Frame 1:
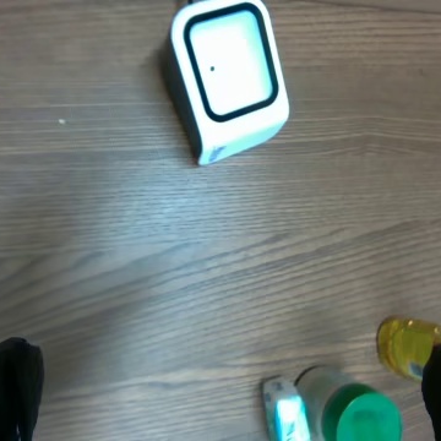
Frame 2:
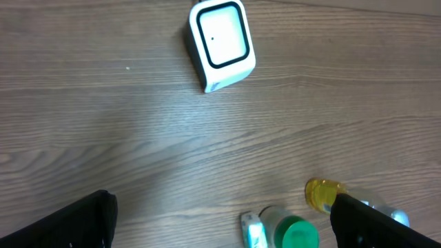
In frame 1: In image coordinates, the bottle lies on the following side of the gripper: right.
